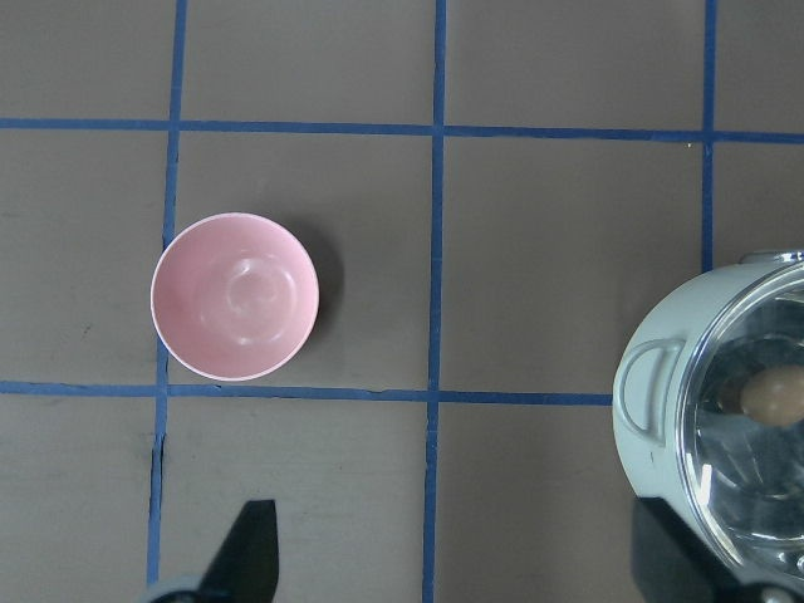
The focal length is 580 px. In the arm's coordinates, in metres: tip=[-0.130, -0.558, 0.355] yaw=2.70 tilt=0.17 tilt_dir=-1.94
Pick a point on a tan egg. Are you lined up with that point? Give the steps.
Tan egg: at (771, 396)
Spot straight below the gripper: (425, 395)
Error right in the picture ≈ 0.262 m
Error up in the picture ≈ 0.005 m
Picture right, in the arm's axes = (cos(yaw), sin(yaw)) = (cos(2.70), sin(2.70)) = (-0.904, 0.427)
Picture up, in the arm's axes = (-sin(yaw), cos(yaw)) = (-0.427, -0.904)
Move = error right × picture right + error up × picture up = 0.262 × (-0.904, 0.427) + 0.005 × (-0.427, -0.904) = (-0.239, 0.107) m
New position = tip + move = (-0.130, -0.558) + (-0.239, 0.107) = (-0.369, -0.451) m
Distance to move = √((-0.239)² + 0.107²) = 0.262 m
Lined up (within 0.02 m)? 0.262 ≥ 0.02, so no
